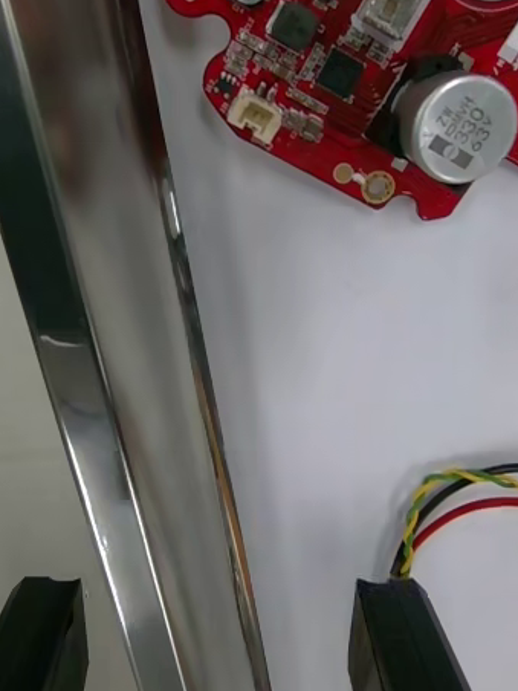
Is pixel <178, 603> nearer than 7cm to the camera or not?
no
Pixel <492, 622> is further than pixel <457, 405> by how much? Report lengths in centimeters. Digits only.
2.6
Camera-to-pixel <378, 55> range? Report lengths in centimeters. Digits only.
9.7
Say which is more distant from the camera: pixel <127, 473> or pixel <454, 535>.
pixel <454, 535>
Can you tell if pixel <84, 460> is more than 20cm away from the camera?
no
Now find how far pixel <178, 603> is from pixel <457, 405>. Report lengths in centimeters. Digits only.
7.3
